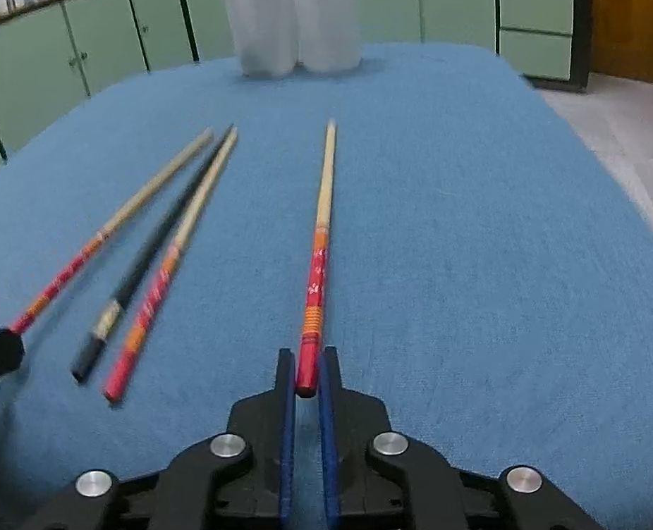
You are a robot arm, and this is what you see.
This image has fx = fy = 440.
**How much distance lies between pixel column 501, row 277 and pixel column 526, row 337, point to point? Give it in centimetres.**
3.4 cm

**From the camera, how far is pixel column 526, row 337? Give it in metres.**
0.150 m

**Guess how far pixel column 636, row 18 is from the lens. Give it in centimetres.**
176.7 cm

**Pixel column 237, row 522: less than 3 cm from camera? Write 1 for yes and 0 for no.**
0

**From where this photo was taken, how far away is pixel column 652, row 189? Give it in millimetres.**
1095 mm

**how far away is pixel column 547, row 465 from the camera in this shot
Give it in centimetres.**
11.1 cm

